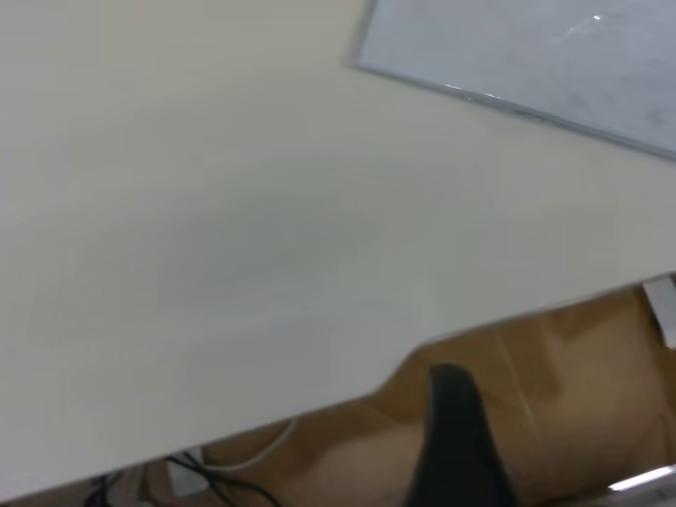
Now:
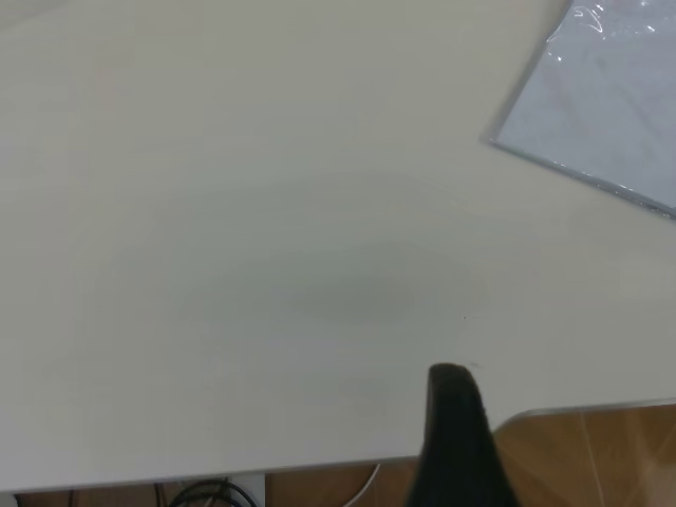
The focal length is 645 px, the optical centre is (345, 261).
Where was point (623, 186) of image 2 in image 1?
[491, 94]
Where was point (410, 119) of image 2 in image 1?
[265, 51]
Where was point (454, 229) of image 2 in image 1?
[329, 166]
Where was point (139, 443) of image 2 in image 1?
[29, 453]
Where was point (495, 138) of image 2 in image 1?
[358, 60]
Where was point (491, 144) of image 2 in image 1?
[354, 67]
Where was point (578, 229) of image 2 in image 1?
[452, 147]
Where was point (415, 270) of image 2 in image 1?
[296, 217]
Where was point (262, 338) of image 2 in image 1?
[143, 317]
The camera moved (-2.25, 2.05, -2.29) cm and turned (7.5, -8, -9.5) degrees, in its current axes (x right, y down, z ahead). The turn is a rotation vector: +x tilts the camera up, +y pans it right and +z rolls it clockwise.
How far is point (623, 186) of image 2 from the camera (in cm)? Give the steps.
Same point in image 1: (491, 94)
Lens distortion: small
Without the rotation = (491, 94) rotated by (-7.5, 8, 9.5) degrees = (604, 210)
Parallax in y = 210 - 186 = 24 px
Pixels from centre = 210 - 261 = -51 px
Depth = (focal length * move down - pixels from centre * move ahead) / parallax = (645 * 2.05 - (-51) * (-2.29)) / 24 = (1322.25 - 116.79) / 24 = 1205.46 / 24 = 50.2 cm
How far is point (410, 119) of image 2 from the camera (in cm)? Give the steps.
Same point in image 1: (265, 51)
Lens distortion: small
Without the rotation = (265, 51) rotated by (-7.5, 8, 9.5) degrees = (384, 139)
Parallax in x = 384 - 410 = -26 px
Pixels from centre = 384 - 345 = 39 px
Depth = (focal length * move right - pixels from centre * move ahead) / parallax = (645 * (-2.25) - 39 * (-2.29)) / (-26) = (-1451.25 - (-89.31)) / (-26) = -1361.94 / (-26) = 52.4 cm
